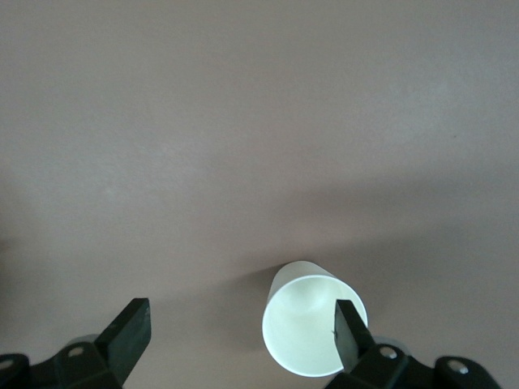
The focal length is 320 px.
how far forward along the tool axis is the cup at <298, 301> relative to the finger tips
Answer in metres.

Something like 0.142m.

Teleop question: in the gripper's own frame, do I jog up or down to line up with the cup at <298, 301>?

The gripper should go down.

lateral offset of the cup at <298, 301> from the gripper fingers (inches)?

Roughly 1.8in to the right.

